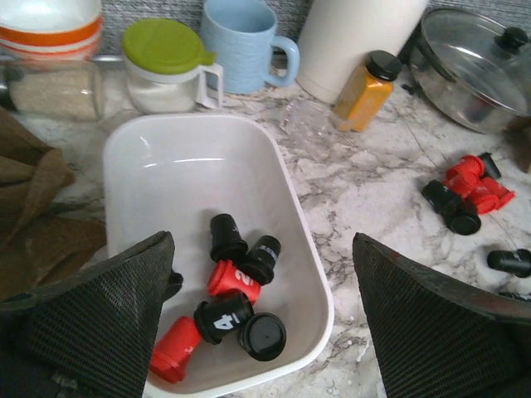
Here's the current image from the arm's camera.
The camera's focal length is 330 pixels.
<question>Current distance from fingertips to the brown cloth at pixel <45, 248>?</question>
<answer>18.8 cm.</answer>
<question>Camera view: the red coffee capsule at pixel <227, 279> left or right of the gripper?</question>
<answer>Left.</answer>
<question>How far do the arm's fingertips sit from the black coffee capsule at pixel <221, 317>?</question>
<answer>13.3 cm.</answer>
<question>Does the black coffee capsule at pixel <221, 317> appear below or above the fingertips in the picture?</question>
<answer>Below.</answer>
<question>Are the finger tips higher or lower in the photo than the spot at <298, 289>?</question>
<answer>Higher.</answer>
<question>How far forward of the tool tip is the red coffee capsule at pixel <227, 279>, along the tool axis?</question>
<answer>4.3 cm.</answer>
